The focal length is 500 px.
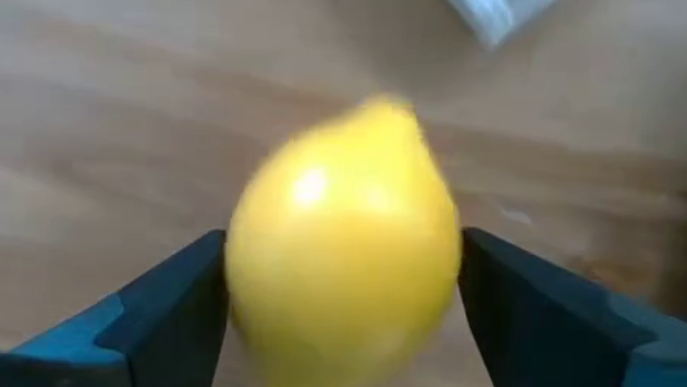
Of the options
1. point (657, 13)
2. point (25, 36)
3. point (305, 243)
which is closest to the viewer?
point (305, 243)

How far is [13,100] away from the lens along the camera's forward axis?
106 millimetres

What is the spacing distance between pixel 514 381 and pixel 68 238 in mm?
100

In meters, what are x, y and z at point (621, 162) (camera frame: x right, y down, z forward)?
(0.072, -0.008, 0.135)

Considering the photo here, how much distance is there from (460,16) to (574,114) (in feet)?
0.128

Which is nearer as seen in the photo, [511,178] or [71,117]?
[71,117]

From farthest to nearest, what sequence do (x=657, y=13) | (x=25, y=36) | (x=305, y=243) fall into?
1. (x=657, y=13)
2. (x=25, y=36)
3. (x=305, y=243)

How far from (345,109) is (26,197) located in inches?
3.07

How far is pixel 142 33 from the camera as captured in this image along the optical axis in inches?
4.25

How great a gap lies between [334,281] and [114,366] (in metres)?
0.035

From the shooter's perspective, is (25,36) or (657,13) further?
(657,13)

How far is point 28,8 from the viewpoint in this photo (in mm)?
103

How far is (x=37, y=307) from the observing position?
11.7 cm

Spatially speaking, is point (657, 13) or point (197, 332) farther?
point (657, 13)

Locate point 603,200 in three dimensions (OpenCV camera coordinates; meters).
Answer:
(0.067, 0.002, 0.137)

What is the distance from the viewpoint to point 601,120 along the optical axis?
0.132 m

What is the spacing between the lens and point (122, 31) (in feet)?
0.352

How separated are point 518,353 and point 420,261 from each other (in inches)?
0.86

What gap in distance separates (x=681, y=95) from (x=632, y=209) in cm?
3.2

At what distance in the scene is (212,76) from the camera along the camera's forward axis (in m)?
0.113

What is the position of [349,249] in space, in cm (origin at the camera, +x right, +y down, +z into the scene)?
(0.1, 0.9, 8.0)

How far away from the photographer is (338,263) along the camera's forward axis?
8.0cm

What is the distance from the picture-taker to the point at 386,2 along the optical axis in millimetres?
116
